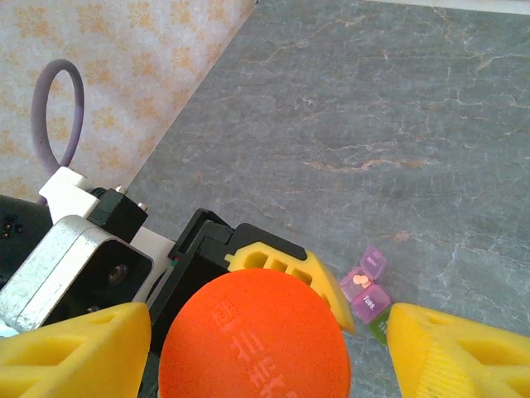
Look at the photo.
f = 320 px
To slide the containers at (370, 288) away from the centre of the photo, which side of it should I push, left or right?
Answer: Left
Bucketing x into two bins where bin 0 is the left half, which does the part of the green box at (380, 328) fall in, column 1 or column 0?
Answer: Column 1
